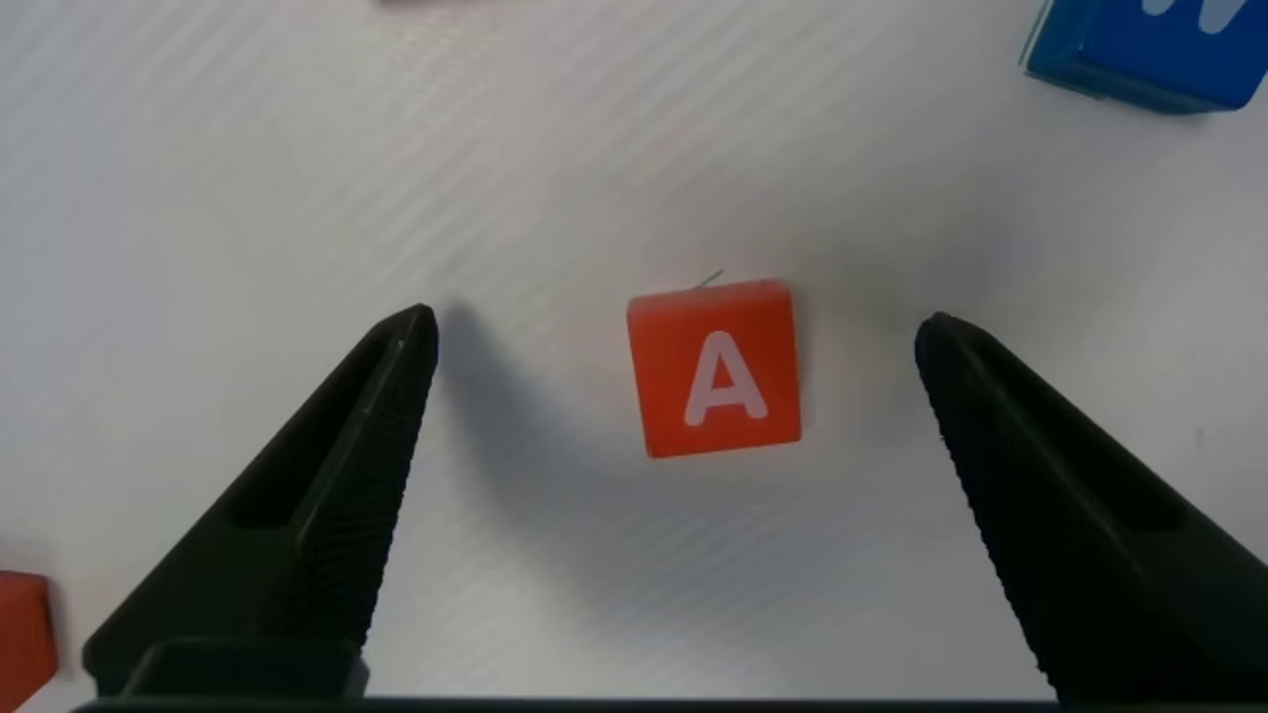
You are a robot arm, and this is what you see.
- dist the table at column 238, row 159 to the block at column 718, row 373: 0.102 m
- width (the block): 0.029 m
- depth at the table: 0.124 m
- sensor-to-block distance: 0.118 m
